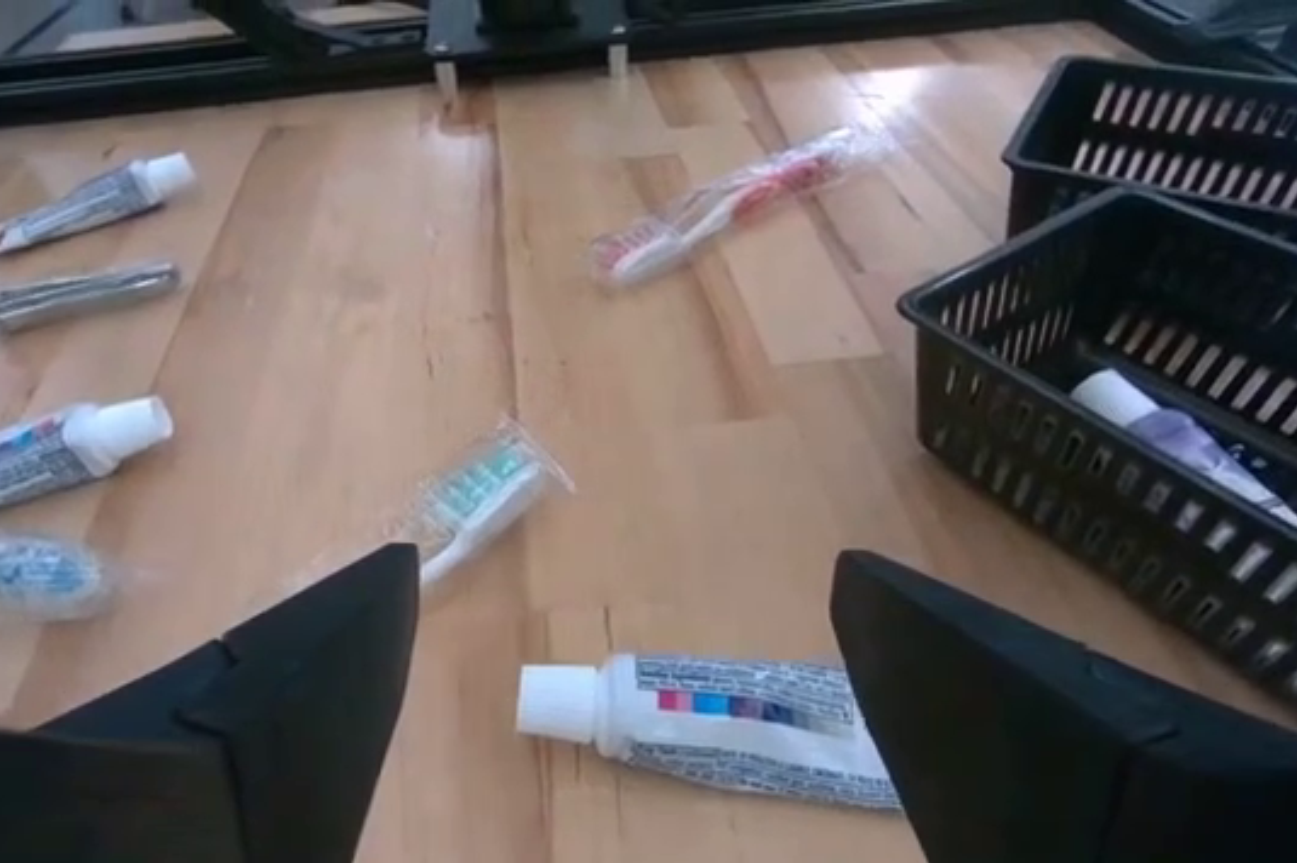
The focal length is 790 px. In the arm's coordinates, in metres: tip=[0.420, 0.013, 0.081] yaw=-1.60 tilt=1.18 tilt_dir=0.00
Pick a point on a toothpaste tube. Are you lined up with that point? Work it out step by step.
Toothpaste tube: pixel (709, 711)
Spot straight below the gripper: (646, 835)
Error right in the picture ~ 0.015 m
Error up in the picture ~ 0.019 m
Picture right, in the arm's axes = (cos(yaw), sin(yaw)) = (cos(-1.60), sin(-1.60)) = (-0.029, -1.000)
Picture up, in the arm's axes = (-sin(yaw), cos(yaw)) = (1.000, -0.029)
Move = error right * picture right + error up * picture up = 0.015 * (-0.029, -1.000) + 0.019 * (1.000, -0.029) = (0.019, -0.016) m
Goal = tip + move = (0.420, 0.013) + (0.019, -0.016) = (0.439, -0.003) m
Distance to move = sqrt(0.019**2 + (-0.016)**2) = 0.025 m
Lined up (within 0.02 m)? 0.025 >= 0.02, so no
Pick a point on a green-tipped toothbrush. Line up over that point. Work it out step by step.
Green-tipped toothbrush: pixel (483, 495)
Spot straight below the gripper: (646, 835)
Error right in the picture ~ -0.041 m
Error up in the picture ~ 0.089 m
Picture right, in the arm's axes = (cos(yaw), sin(yaw)) = (cos(-1.60), sin(-1.60)) = (-0.029, -1.000)
Picture up, in the arm's axes = (-sin(yaw), cos(yaw)) = (1.000, -0.029)
Move = error right * picture right + error up * picture up = -0.041 * (-0.029, -1.000) + 0.089 * (1.000, -0.029) = (0.090, 0.038) m
Goal = tip + move = (0.420, 0.013) + (0.090, 0.038) = (0.510, 0.051) m
Distance to move = sqrt(0.090**2 + 0.038**2) = 0.098 m
Lined up already (within 0.02 m)? 0.098 >= 0.02, so no
